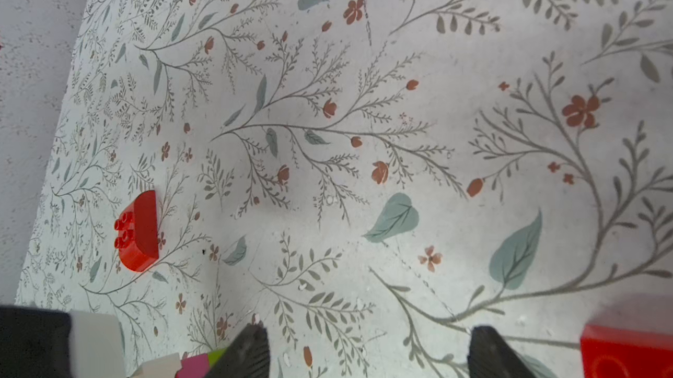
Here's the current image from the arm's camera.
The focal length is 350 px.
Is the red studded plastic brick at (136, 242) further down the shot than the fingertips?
No.
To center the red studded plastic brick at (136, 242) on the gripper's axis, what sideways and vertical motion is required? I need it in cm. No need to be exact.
Left: 20 centimeters, down: 12 centimeters.
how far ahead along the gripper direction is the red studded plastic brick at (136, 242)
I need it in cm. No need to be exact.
About 18 centimeters.
